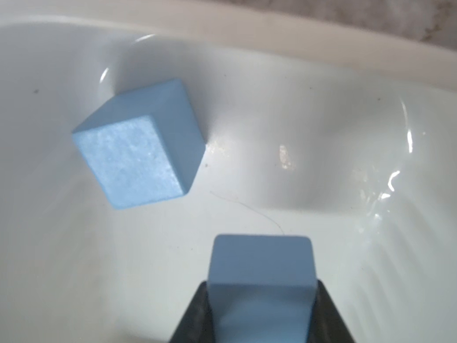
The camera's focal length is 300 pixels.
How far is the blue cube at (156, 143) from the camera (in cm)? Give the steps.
True size: about 3.9 cm
Opposite edges: (89, 167), (199, 128)
Size in the image = sqrt((199 - 89)^2 + (167 - 128)^2) = 117 px
Distance = focal length * true size / size in the image = 300 * 3.9 / 117 = 10.0 cm
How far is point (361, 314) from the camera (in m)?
0.159
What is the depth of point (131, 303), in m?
0.174
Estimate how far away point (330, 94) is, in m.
0.119
